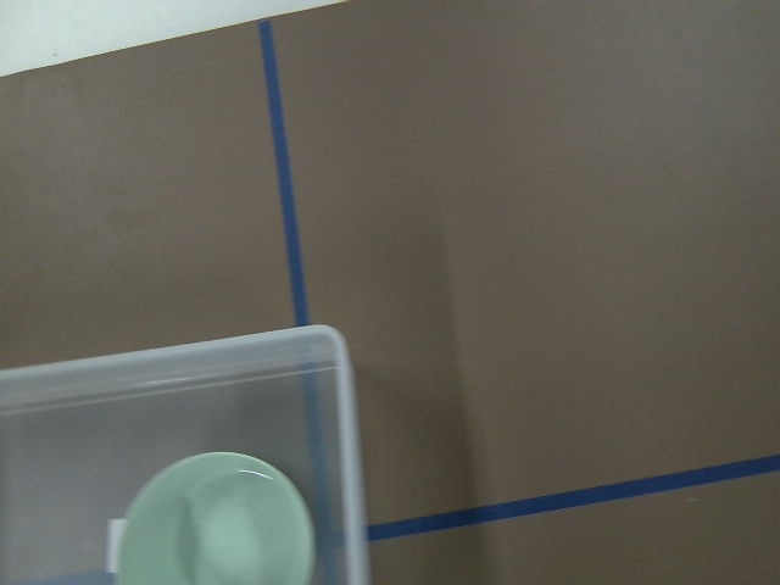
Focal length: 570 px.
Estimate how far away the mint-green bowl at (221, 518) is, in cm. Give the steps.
Physical span ≈ 11.9 cm
Opposite edges: (128, 518), (310, 518)
Apparent span = 310 - 128 = 182 px
Distance = focal length × physical span / apparent span = 570 × 11.9 / 182 = 37.3 cm
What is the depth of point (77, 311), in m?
0.420
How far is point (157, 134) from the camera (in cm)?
44.3
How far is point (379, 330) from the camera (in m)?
0.404
